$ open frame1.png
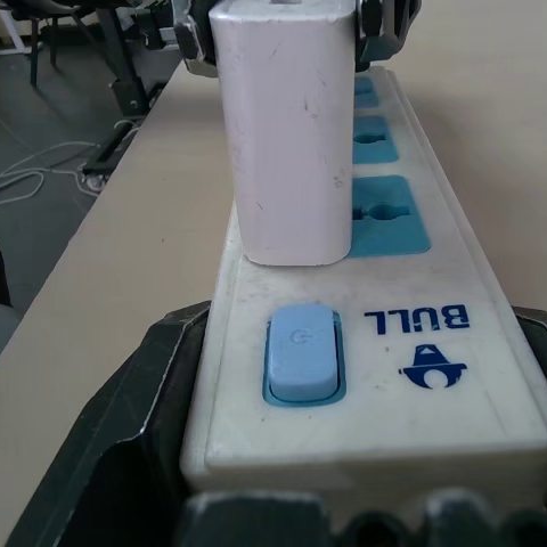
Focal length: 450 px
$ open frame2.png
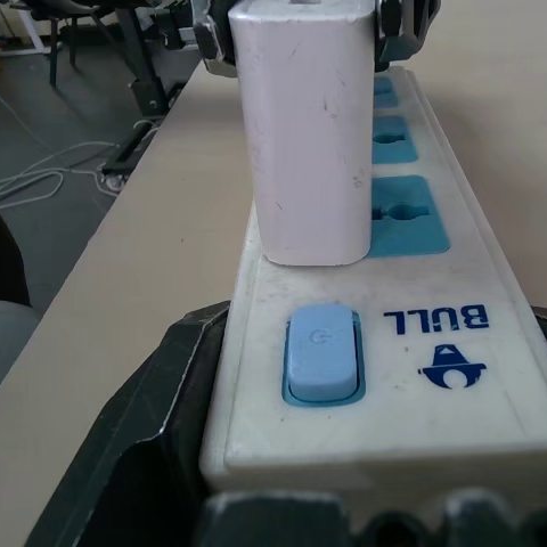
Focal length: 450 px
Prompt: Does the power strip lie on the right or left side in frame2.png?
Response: right

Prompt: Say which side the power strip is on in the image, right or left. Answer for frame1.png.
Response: right

